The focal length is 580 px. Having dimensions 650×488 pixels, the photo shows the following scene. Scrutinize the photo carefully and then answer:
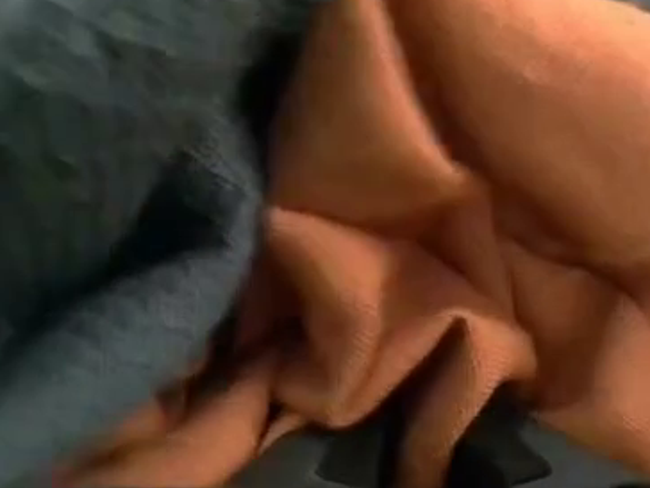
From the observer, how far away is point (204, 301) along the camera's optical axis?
0.080m

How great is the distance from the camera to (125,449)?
78 mm

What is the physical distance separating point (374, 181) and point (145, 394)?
44 mm

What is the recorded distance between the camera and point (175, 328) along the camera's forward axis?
3.06 inches

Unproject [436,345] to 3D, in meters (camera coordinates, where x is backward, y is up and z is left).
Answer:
(-0.080, -0.014, -0.016)

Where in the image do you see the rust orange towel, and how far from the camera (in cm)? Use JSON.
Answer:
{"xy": [516, 213], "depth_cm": 9.0}

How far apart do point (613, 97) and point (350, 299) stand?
47 mm

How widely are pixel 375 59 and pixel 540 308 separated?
46 mm

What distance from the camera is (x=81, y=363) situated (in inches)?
2.92

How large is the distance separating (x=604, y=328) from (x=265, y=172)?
0.057 metres

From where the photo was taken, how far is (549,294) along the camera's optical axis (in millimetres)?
90

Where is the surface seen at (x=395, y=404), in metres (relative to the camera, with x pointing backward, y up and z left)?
(-0.080, -0.023, -0.010)

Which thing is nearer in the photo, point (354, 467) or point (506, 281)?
point (354, 467)

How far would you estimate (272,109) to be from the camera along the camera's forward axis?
0.091m

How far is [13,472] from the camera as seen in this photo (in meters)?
0.073

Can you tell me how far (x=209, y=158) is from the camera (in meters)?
0.079
